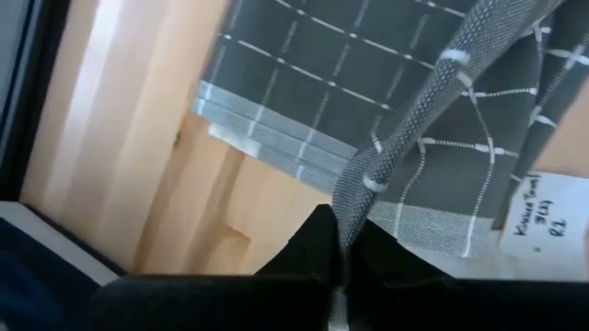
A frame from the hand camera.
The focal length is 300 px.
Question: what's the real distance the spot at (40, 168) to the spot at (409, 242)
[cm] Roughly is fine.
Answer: 32

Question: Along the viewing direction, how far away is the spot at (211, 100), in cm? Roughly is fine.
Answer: 20

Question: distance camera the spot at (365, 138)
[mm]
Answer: 183

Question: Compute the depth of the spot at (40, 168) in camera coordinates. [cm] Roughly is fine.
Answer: 27

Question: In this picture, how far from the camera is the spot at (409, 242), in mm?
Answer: 164

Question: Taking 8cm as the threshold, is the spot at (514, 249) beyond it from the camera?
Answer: yes

